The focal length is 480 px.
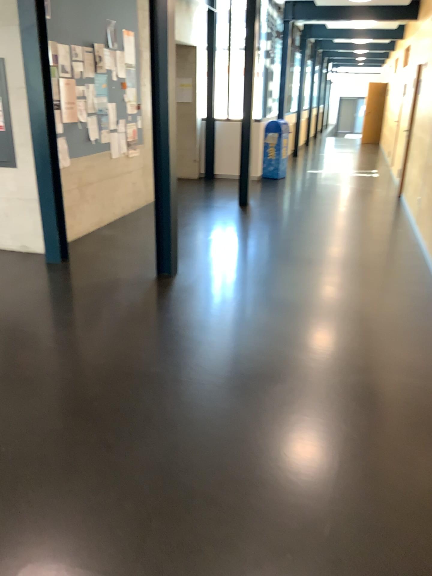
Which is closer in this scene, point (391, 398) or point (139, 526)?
point (139, 526)

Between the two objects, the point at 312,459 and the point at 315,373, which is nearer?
the point at 312,459

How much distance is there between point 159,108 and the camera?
154 inches

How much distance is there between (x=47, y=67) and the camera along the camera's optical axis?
4109mm

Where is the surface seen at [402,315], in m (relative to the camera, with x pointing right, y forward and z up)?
(1.42, 3.65, -0.25)

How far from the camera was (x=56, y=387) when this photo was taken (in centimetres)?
265

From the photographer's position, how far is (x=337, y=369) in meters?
2.90

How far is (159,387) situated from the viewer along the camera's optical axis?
2.69 meters

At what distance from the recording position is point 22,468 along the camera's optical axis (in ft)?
6.82

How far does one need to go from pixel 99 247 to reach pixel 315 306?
2368 millimetres

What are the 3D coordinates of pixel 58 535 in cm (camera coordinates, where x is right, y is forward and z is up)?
(-57, 177, -93)

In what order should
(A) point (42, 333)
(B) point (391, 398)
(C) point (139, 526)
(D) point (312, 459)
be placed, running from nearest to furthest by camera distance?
1. (C) point (139, 526)
2. (D) point (312, 459)
3. (B) point (391, 398)
4. (A) point (42, 333)

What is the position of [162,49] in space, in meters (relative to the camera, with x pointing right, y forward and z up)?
(-0.42, 3.78, 1.82)

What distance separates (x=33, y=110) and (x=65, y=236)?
116 centimetres

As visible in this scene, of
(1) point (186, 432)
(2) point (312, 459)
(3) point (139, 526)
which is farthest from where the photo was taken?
(1) point (186, 432)

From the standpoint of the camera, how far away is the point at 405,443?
2.28 m

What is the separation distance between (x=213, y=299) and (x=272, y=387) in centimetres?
127

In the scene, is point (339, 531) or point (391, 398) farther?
point (391, 398)

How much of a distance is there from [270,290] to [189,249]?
1.24 metres

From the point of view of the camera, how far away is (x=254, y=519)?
1.86 meters

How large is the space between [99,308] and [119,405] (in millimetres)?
1268

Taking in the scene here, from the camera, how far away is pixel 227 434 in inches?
91.5

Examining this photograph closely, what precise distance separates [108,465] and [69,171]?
3.48m
